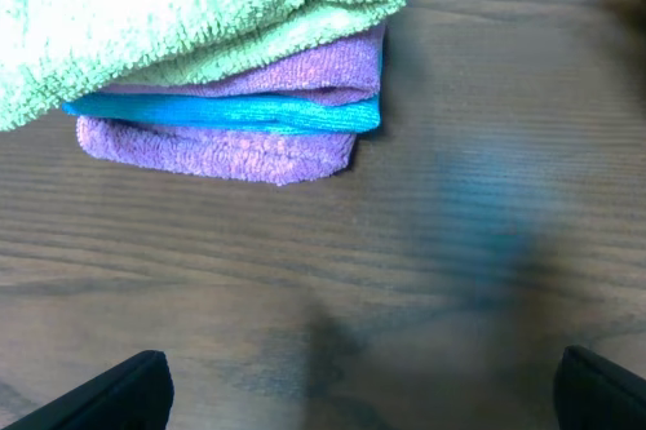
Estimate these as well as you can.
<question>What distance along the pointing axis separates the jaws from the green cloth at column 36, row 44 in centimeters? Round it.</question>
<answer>8</answer>
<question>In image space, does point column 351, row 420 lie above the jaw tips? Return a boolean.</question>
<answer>false</answer>
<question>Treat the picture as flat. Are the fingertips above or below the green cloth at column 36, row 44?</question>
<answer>below</answer>
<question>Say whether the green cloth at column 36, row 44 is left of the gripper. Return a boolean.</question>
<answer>true</answer>
